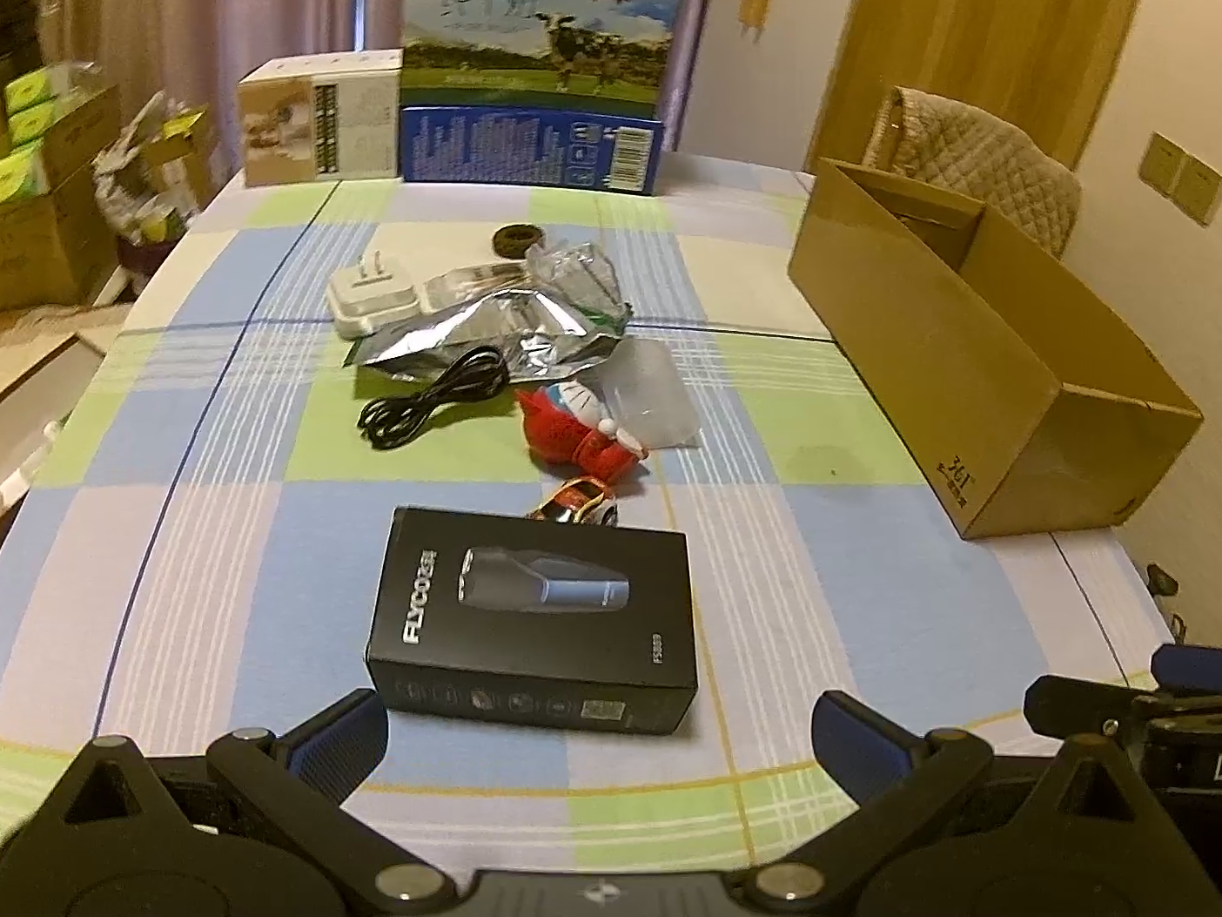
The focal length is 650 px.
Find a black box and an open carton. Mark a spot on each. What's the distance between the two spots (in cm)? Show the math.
Black box: at (536, 616), depth ≈ 25.1 cm
Open carton: at (979, 369), depth ≈ 34.3 cm
Offset across the image ≈ 29.2 cm
Depth offset = 34.3 - 25.1 = 9.2 cm
Straight-line distance = √(offset across the image² + depth offset²) = √(29.2² + 9.2²) = 30.6 cm
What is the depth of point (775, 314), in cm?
52.7
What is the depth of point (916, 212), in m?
0.53
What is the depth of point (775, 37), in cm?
85.2
